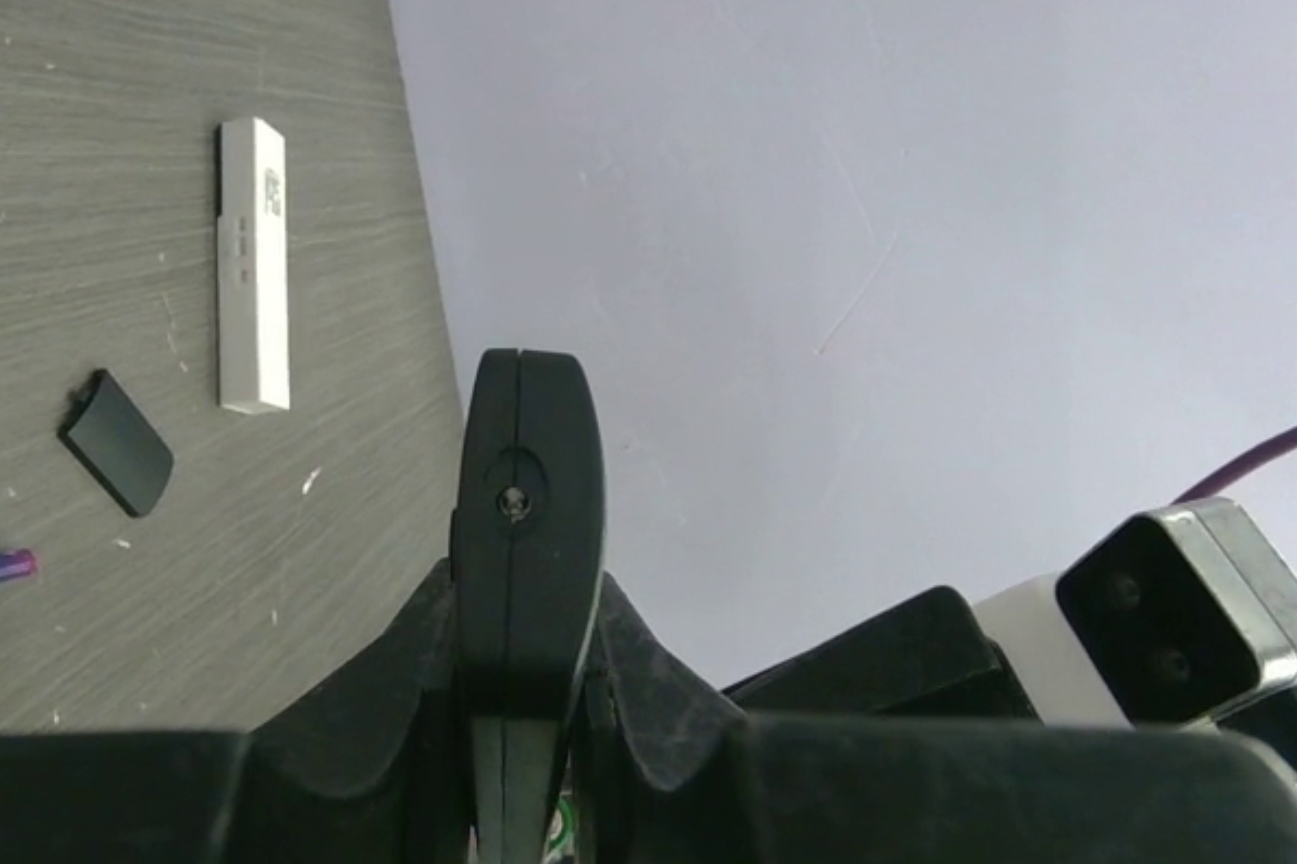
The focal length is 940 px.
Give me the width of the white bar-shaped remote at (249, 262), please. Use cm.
3.6
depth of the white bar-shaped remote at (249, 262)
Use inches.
18.8
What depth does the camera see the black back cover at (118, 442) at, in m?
0.395
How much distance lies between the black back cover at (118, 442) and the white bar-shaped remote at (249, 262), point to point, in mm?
129
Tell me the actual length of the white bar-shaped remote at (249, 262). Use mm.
157
